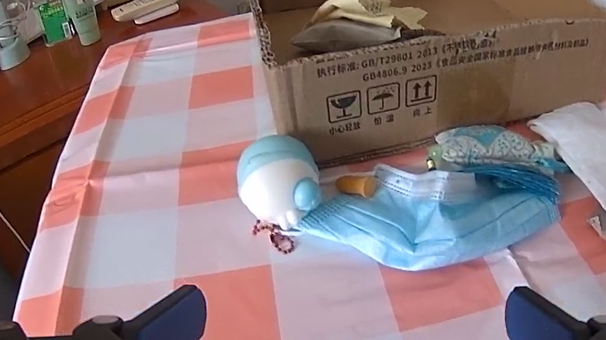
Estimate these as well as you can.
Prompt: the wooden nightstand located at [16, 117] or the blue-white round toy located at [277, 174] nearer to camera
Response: blue-white round toy

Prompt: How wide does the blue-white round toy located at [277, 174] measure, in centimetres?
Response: 4.4

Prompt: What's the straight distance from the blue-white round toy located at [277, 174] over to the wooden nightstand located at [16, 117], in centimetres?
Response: 46.2

